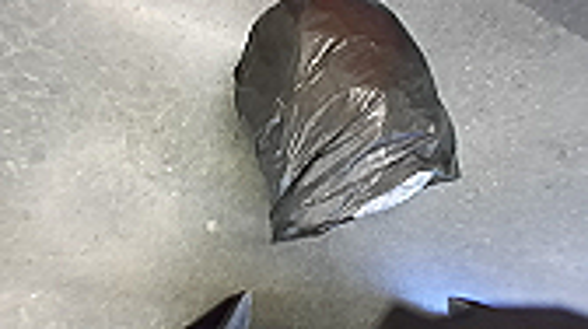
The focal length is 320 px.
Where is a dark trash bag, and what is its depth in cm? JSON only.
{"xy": [351, 106], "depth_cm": 33.9}
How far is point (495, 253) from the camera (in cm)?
73.1
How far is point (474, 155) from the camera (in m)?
0.690
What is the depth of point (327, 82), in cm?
34.3
